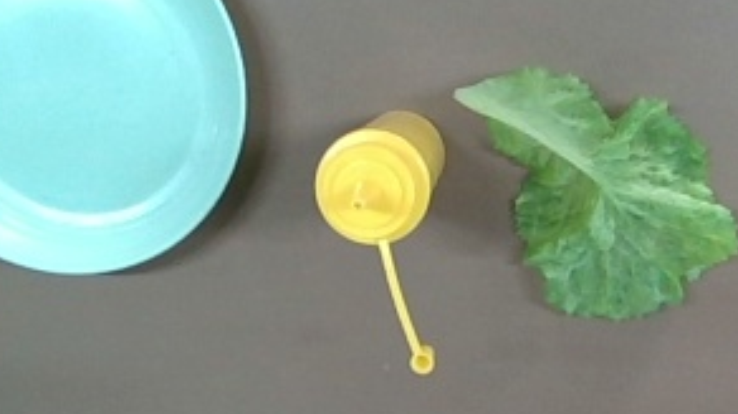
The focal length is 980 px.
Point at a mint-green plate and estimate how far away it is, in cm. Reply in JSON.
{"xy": [51, 51], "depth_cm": 52.0}
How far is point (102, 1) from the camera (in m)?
0.512
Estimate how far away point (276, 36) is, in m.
0.521
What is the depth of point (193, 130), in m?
0.527
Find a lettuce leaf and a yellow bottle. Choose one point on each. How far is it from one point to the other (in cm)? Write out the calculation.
Lettuce leaf: at (620, 220), depth ≈ 52.9 cm
Yellow bottle: at (377, 172), depth ≈ 39.0 cm
Gap across the image ≈ 11.5 cm
Depth gap = 52.9 - 39.0 = 13.9 cm
Total distance = √(gap across the image² + depth gap²) = √(11.5² + 13.9²) = 18.0 cm
